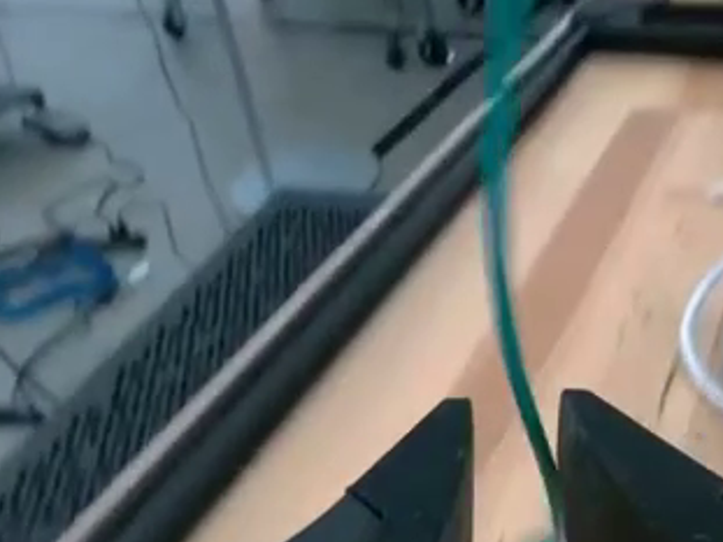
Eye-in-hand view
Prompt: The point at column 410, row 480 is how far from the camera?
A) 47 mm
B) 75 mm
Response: B

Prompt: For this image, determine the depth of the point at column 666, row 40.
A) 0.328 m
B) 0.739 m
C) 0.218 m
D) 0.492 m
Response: D

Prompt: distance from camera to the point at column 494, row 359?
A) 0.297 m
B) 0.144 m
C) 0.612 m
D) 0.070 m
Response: A

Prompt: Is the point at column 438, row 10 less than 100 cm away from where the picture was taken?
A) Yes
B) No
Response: B

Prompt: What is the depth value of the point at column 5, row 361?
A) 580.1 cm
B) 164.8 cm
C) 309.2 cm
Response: B

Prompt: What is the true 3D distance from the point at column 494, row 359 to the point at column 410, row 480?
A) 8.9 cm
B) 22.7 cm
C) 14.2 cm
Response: B

